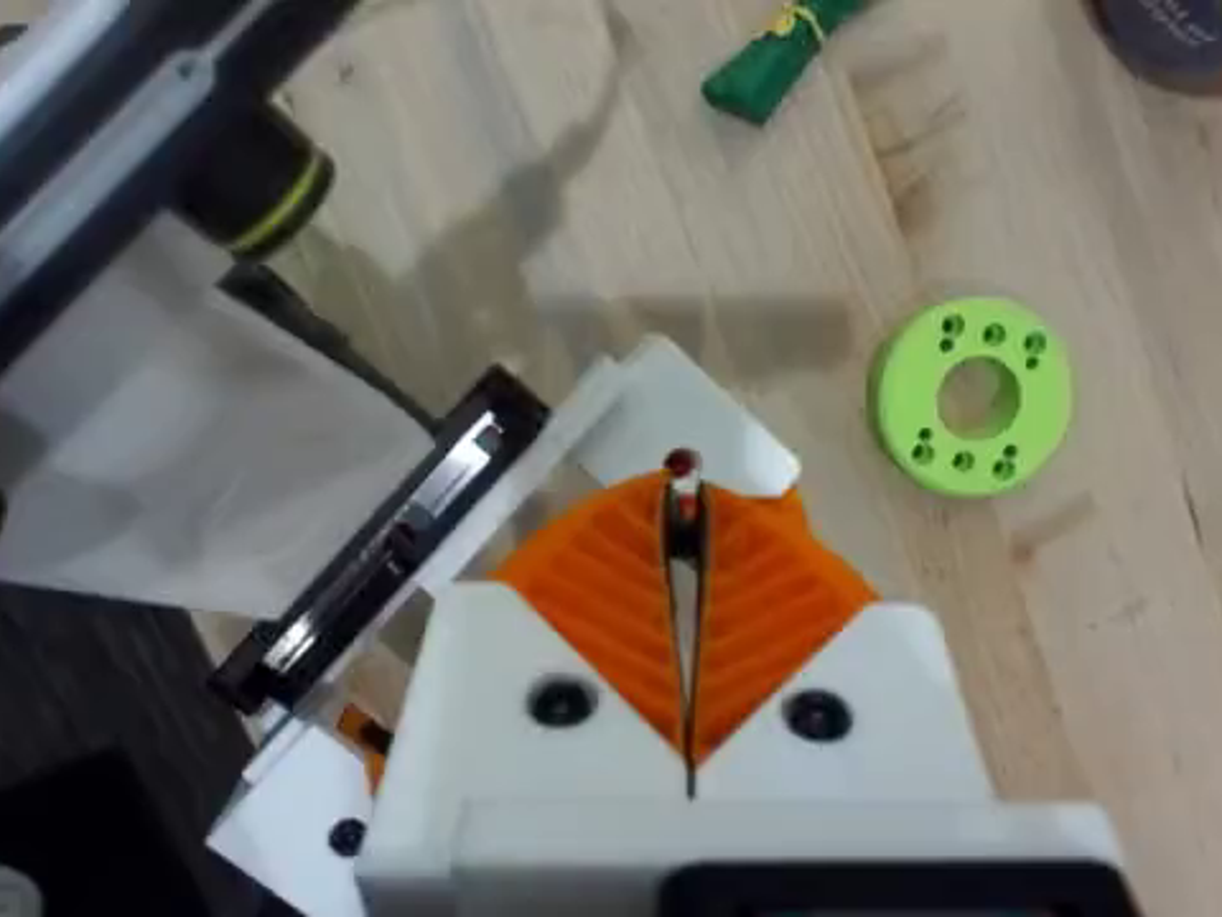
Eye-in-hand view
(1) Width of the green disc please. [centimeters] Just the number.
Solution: 8.9
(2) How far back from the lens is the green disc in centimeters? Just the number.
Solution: 41.3
